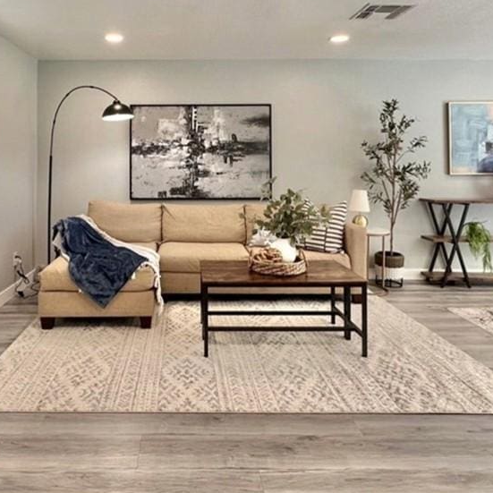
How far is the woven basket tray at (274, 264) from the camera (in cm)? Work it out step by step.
Edges: (248, 259), (306, 265)
Physical size ≈ 39.8 cm
Apparent size = √((306 - 248)² + (265 - 259)²) = 58 px
Focal length ≈ 500 px
Distance = focal length × physical size / apparent size = 500 × 39.8 / 58 = 343.1 cm
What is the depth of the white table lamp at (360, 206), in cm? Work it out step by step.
Edges: (363, 189), (356, 225)
Physical size ≈ 37.2 cm
Apparent size = √((363 - 356)² + (225 - 189)²) = 37 px
Distance = focal length × physical size / apparent size = 500 × 37.2 / 37 = 502.7 cm
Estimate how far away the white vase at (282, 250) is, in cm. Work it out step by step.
Edges: (275, 239), (295, 260)
Physical size ≈ 20.6 cm
Apparent size = √((295 - 275)² + (260 - 239)²) = 29 px
Distance = focal length × physical size / apparent size = 500 × 20.6 / 29 = 355.2 cm
